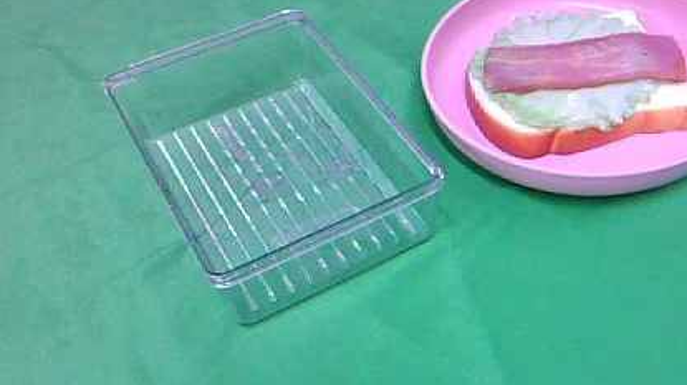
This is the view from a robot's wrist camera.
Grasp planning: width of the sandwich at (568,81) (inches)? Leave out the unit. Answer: 5.5
